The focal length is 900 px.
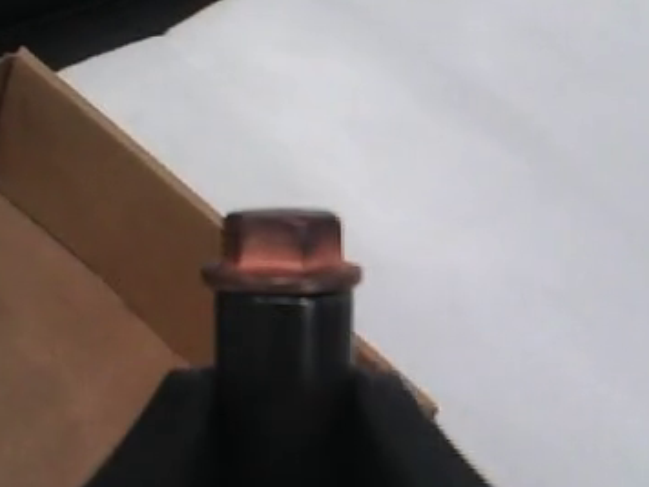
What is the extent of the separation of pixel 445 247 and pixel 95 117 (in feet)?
0.51

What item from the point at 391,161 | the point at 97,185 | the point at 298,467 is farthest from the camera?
the point at 391,161

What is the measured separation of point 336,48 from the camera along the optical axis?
390mm

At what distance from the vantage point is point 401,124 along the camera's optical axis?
1.234 feet

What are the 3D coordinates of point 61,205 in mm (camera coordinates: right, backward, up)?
(-74, -250, 11)

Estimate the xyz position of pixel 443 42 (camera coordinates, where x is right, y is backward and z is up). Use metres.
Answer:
(0.058, -0.435, 0.097)

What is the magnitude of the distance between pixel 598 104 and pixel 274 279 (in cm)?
39.0

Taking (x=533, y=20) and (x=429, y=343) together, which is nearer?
(x=429, y=343)

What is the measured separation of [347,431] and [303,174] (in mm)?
225

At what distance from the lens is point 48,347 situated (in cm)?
23.8

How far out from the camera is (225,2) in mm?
374

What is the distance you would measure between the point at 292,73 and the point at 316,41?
1.19 inches

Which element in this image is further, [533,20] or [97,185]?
[533,20]

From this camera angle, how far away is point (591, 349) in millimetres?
336

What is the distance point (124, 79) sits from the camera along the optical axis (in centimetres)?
32.0

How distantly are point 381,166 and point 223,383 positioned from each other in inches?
9.83

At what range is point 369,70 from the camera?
1.280ft

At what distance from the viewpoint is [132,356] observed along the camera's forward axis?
24.7 cm

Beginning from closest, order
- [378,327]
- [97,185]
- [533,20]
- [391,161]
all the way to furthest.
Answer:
[97,185] < [378,327] < [391,161] < [533,20]

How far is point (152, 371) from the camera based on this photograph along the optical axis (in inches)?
9.74

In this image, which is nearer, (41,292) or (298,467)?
(298,467)

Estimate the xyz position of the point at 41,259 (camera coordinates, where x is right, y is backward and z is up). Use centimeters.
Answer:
(-8.1, -25.4, -0.5)

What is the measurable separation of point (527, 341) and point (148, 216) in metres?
0.15
